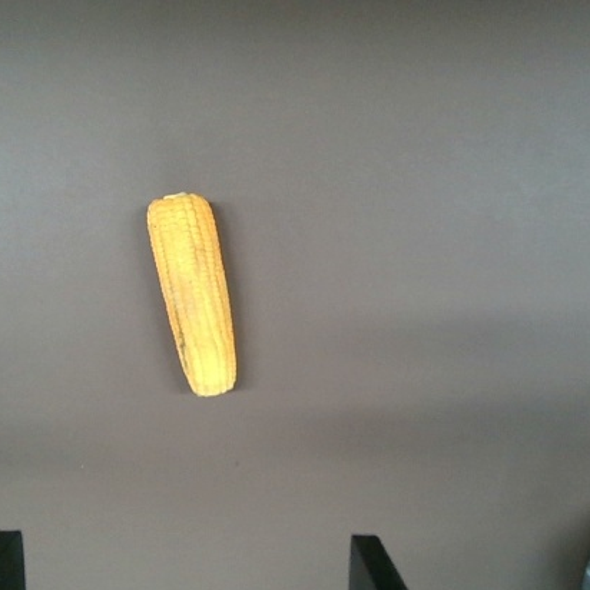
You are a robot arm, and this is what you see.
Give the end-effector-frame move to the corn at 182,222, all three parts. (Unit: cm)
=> left 2.0, then up 12.0, then forward 24.9
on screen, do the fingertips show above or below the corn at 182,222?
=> below
